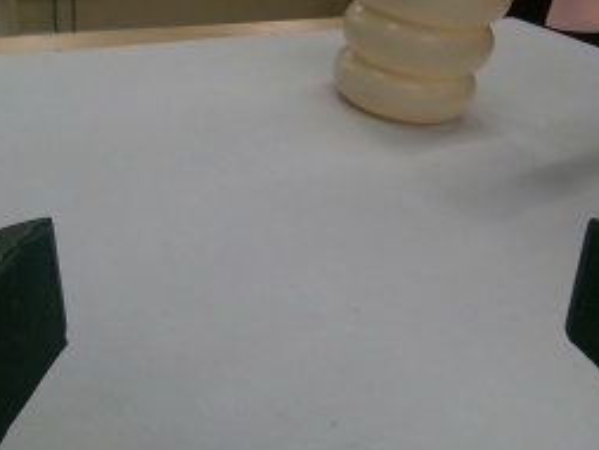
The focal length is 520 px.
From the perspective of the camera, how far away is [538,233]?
0.913 ft

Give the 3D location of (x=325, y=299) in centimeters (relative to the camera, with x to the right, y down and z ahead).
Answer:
(1.0, 3.0, 20.9)

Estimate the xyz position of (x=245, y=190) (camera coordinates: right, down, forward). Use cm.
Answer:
(-2.8, -1.8, 26.4)

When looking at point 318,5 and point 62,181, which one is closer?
point 62,181

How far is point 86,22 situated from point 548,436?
1.56 metres

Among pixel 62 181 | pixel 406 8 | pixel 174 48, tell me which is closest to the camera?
pixel 62 181

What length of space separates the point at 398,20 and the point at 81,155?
20.9 centimetres

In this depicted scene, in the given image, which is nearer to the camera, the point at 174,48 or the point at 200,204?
the point at 200,204

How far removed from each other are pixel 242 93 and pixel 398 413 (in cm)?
25.6

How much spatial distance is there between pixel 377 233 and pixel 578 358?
9.7 centimetres

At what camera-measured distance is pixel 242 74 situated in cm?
39.2

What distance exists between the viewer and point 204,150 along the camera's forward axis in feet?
0.95

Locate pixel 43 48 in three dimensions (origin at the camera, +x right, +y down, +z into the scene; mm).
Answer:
(-221, -153, 428)

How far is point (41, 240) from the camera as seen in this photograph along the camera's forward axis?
0.08 meters

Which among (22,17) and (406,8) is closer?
(406,8)

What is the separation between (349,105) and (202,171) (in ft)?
0.48

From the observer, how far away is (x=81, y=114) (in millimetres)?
300

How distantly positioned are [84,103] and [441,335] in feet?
0.82

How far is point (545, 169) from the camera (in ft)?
1.12

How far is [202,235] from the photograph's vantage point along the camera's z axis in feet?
0.75

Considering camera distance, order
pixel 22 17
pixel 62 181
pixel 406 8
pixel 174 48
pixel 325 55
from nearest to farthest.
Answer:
1. pixel 62 181
2. pixel 406 8
3. pixel 174 48
4. pixel 325 55
5. pixel 22 17

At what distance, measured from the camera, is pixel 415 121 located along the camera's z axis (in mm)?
357

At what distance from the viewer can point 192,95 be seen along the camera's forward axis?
0.35 m
